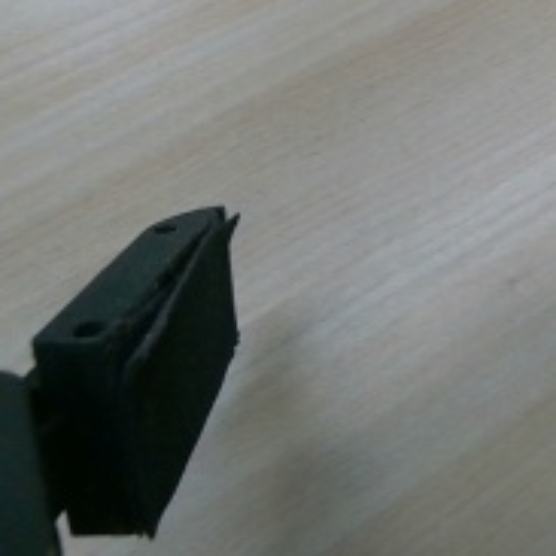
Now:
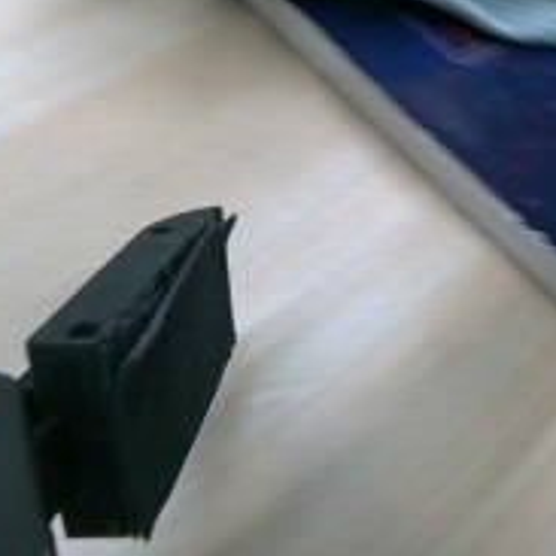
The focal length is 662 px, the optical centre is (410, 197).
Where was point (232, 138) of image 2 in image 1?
out of view
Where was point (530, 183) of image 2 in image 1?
out of view
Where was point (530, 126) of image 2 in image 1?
out of view
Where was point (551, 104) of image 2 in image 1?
out of view
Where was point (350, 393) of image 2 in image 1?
out of view
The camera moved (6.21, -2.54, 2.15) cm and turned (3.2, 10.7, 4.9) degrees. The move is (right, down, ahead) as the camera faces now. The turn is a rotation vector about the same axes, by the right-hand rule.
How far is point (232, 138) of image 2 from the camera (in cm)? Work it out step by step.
Same point in image 1: out of view, so can't triangulate
Depth ~ 13.9 cm
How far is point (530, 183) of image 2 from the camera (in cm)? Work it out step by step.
Same point in image 1: out of view, so can't triangulate
Depth ~ 13.1 cm
